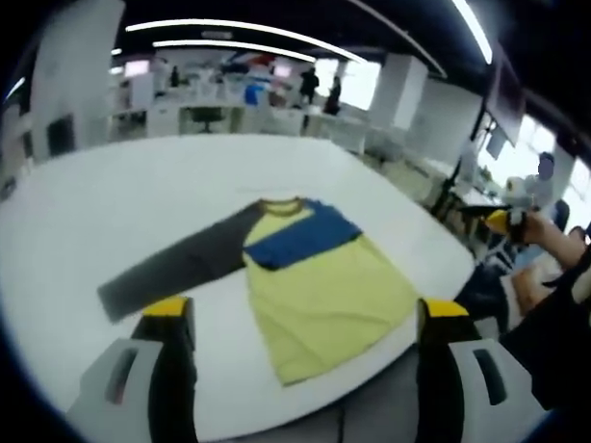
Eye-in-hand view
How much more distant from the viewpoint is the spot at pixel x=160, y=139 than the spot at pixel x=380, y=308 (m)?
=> 0.46
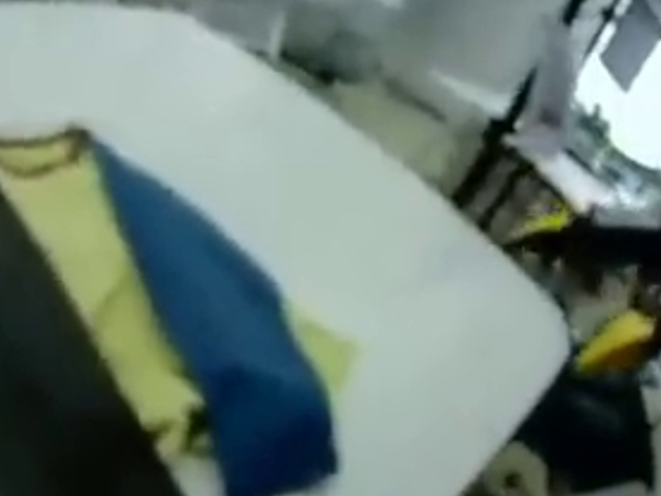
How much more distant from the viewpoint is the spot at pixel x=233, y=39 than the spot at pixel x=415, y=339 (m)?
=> 1.82
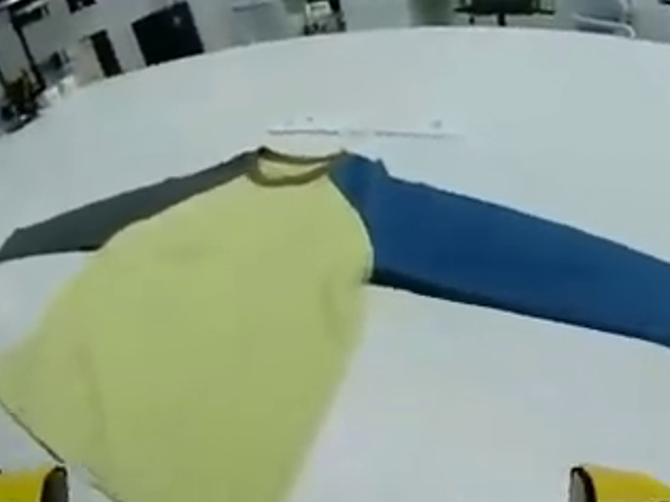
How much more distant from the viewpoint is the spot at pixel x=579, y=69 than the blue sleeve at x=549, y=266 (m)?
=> 0.33
